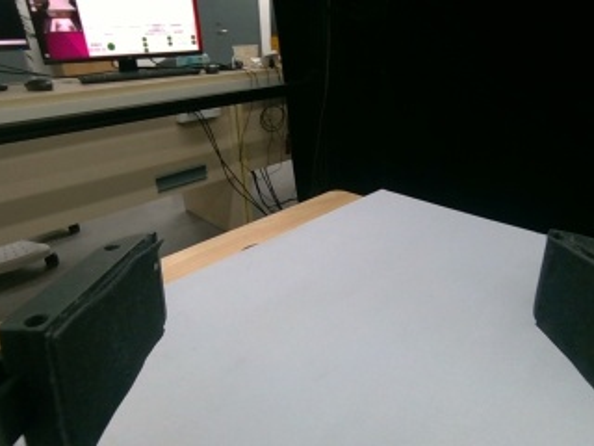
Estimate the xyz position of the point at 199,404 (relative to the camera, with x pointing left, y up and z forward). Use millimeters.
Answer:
(72, -134, 300)

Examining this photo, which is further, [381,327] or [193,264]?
[193,264]

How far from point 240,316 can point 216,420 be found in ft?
0.385

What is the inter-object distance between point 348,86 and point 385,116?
0.626ft

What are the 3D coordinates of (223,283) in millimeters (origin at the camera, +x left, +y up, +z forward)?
(81, -67, 448)

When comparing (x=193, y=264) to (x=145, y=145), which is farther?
(x=145, y=145)

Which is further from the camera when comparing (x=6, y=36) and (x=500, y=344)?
(x=6, y=36)

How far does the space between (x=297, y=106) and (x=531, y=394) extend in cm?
137.3

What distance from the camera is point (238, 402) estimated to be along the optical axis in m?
0.300

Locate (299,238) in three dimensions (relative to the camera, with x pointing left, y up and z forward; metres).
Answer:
(-0.004, -0.021, 0.534)

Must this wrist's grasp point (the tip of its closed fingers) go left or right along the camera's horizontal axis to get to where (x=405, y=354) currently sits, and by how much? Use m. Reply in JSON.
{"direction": "right", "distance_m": 0.079}

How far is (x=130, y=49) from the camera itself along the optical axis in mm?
1641

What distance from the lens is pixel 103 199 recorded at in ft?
4.687

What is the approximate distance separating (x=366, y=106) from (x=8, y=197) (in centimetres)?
126.4

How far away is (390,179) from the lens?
1667mm

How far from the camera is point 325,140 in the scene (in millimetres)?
1544

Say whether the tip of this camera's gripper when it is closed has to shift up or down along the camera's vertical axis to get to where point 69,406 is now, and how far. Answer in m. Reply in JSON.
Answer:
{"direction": "down", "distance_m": 0.021}

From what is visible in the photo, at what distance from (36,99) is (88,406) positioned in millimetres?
1431

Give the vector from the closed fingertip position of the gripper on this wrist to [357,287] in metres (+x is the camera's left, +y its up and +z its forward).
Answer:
(-0.052, -0.061, 0.314)

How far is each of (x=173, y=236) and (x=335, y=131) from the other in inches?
37.28

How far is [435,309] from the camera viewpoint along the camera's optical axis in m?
0.386

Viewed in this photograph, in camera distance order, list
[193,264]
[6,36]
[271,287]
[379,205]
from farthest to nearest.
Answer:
[6,36] → [379,205] → [193,264] → [271,287]

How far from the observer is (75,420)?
6.4cm

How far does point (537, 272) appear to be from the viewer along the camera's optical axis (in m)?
0.432

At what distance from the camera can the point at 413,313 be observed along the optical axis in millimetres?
382

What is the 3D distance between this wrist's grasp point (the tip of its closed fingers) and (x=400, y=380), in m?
0.238

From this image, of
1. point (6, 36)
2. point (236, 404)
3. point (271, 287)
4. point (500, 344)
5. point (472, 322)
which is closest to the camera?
point (236, 404)
